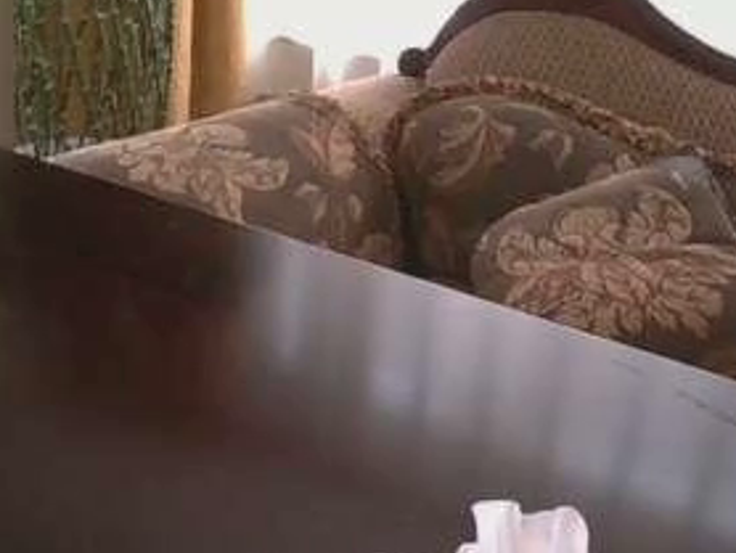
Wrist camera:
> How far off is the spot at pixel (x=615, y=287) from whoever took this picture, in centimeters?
118.9 cm
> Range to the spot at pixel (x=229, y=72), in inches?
105.2 in
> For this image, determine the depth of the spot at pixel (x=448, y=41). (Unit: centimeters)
171.9 cm
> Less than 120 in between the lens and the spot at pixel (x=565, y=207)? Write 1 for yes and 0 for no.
1
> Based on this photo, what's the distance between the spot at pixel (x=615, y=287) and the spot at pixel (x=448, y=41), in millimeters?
673 mm
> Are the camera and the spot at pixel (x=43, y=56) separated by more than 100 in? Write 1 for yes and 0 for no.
0
